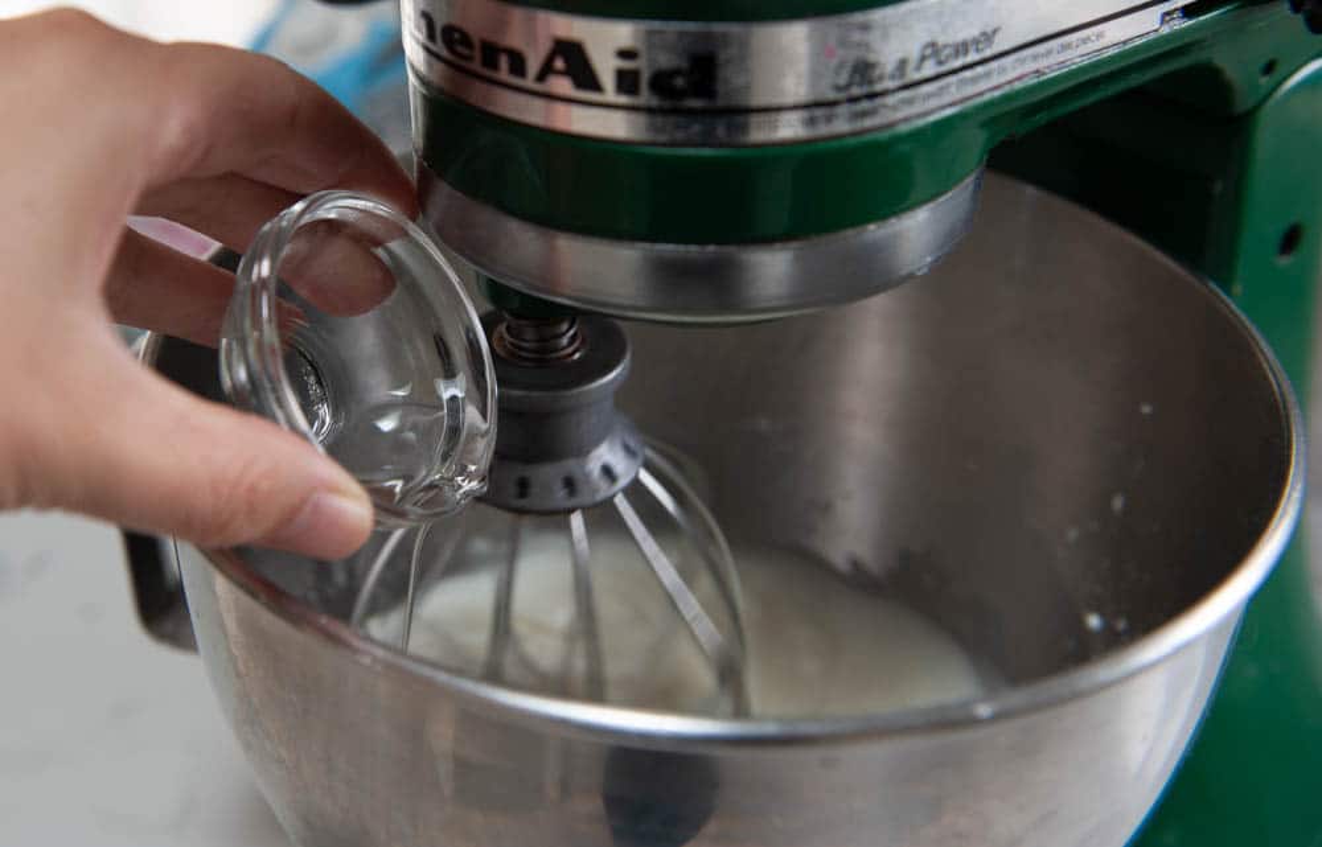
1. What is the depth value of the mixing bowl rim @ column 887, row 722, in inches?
18.0 in
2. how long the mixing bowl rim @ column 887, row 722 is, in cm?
21.5 cm
